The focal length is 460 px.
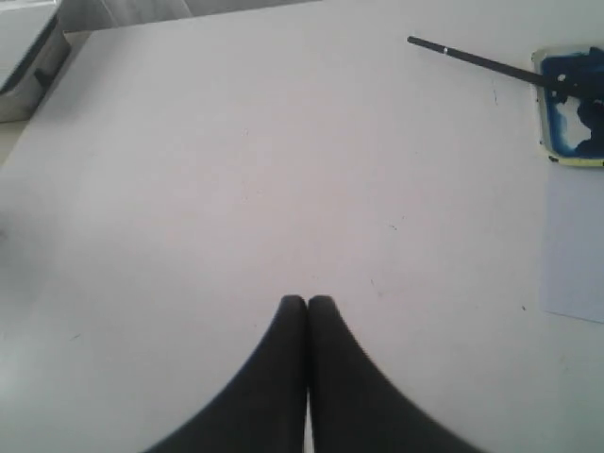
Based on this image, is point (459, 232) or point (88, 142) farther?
point (88, 142)

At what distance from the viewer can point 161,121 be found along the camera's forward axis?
2.377 feet

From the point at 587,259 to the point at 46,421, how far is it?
22.07 inches

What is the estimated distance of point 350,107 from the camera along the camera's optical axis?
643 millimetres

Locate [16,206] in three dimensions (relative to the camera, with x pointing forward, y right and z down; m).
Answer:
(0.689, -0.418, 0.002)

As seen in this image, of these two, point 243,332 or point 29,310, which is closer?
point 243,332

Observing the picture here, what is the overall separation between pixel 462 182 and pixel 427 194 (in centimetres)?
4.1

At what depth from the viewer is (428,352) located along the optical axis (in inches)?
16.88

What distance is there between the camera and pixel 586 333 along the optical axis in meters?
0.41

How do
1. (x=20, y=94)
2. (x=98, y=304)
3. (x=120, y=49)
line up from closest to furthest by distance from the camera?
1. (x=98, y=304)
2. (x=20, y=94)
3. (x=120, y=49)

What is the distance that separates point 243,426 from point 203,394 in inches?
16.96

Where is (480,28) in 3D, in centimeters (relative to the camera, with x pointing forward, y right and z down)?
(67.1, 25.7, -25.2)

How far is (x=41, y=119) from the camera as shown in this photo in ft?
2.66

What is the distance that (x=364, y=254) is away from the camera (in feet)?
1.65

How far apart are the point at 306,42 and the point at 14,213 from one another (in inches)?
20.07

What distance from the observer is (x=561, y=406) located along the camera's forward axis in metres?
0.38

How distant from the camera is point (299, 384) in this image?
0.263ft
